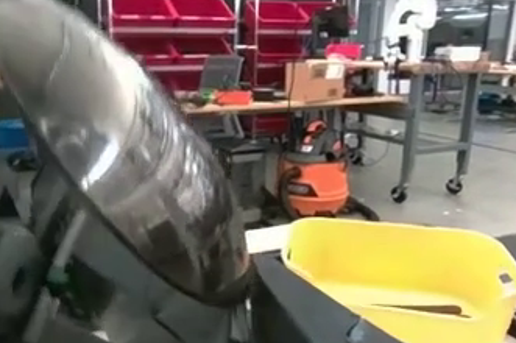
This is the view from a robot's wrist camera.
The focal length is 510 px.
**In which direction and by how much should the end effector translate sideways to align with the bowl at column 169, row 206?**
left: 0.014 m

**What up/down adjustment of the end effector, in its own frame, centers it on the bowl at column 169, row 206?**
up: 0.025 m

